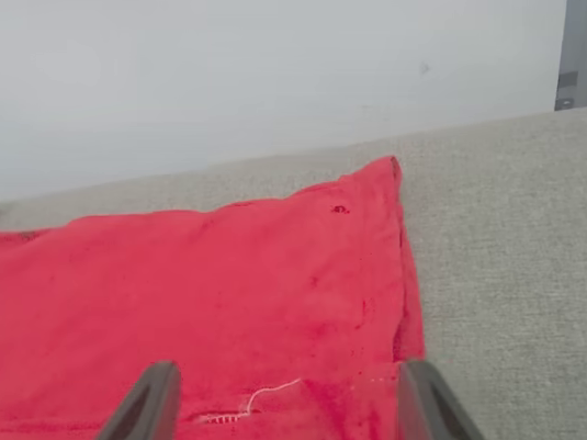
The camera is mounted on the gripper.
The nearer to the camera, of the surface at <279, 54> and the surface at <471, 274>, is the surface at <471, 274>.
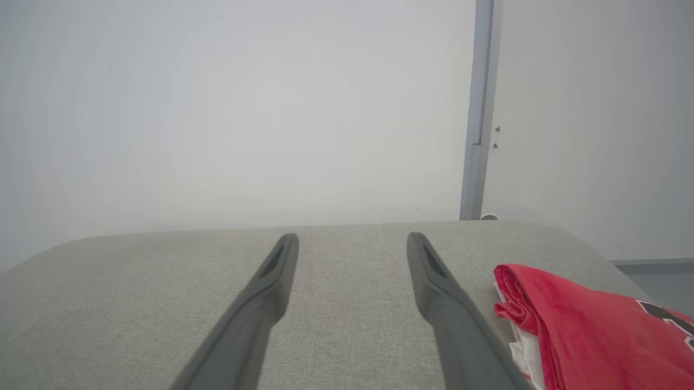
The nearer to the camera, of the surface at <492, 216> and the bunched jersey at pixel <597, 331>, is the bunched jersey at pixel <597, 331>.
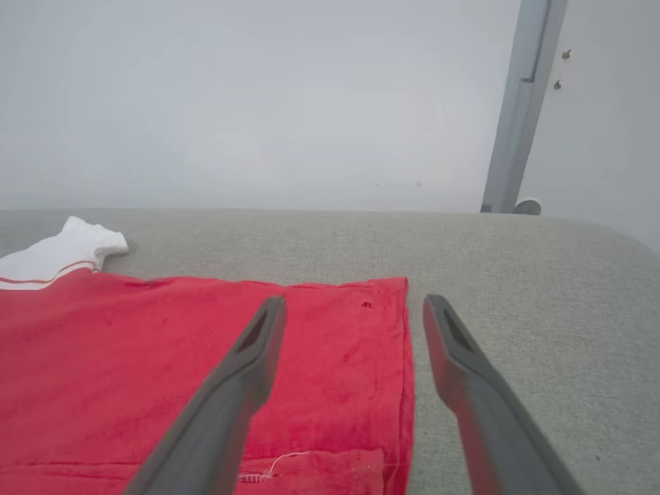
The nearer to the camera, of the grey post at pixel <519, 117> and the surface at <597, 349>, is the surface at <597, 349>.
